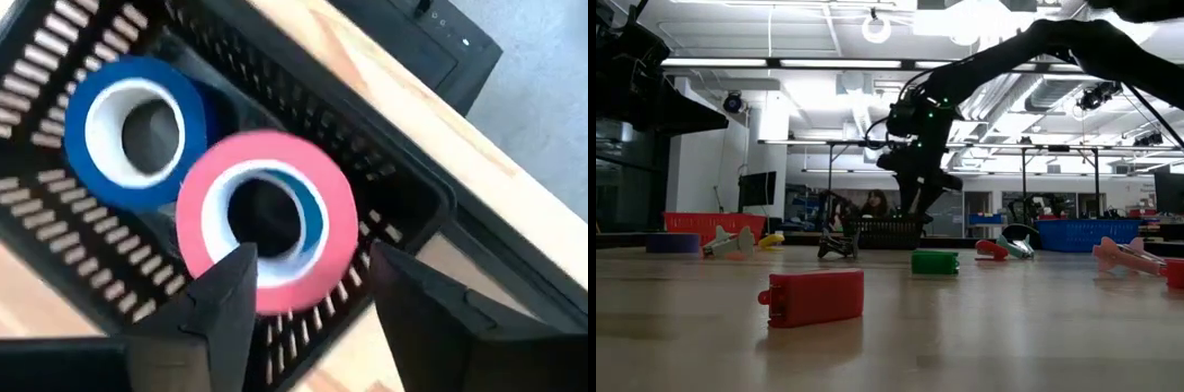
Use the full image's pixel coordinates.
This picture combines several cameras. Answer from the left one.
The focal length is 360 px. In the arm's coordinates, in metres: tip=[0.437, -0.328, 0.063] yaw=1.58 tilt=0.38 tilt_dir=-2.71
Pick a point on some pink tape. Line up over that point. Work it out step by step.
Pink tape: at (266, 222)
Spot straight below the gripper: (320, 251)
Error right in the picture ≈ -0.027 m
Error up in the picture ≈ 0.005 m
Picture right, in the arm's axes = (cos(yaw), sin(yaw)) = (cos(1.58), sin(1.58)) = (-0.009, 1.000)
Picture up, in the arm's axes = (-sin(yaw), cos(yaw)) = (-1.000, -0.009)
Move = error right · picture right + error up · picture up = -0.027 · (-0.009, 1.000) + 0.005 · (-1.000, -0.009) = (-0.005, -0.027) m
Target = tip + move = (0.437, -0.328) + (-0.005, -0.027) = (0.432, -0.355) m
Distance to move = √((-0.005)² + (-0.027)²) = 0.027 m
Lined up before moving (within 0.02 m)? 0.027 ≥ 0.02, so no
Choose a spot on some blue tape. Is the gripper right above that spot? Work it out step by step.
Blue tape: at (137, 127)
Spot straight below the gripper: (320, 251)
Error right in the picture ≈ -0.091 m
Error up in the picture ≈ 0.050 m
Picture right, in the arm's axes = (cos(yaw), sin(yaw)) = (cos(1.58), sin(1.58)) = (-0.009, 1.000)
Picture up, in the arm's axes = (-sin(yaw), cos(yaw)) = (-1.000, -0.009)
Move = error right · picture right + error up · picture up = -0.091 · (-0.009, 1.000) + 0.050 · (-1.000, -0.009) = (-0.049, -0.091) m
Target = tip + move = (0.437, -0.328) + (-0.049, -0.091) = (0.388, -0.419) m
Distance to move = √((-0.049)² + (-0.091)²) = 0.103 m
Lined up (within 0.02 m)? 0.103 ≥ 0.02, so no
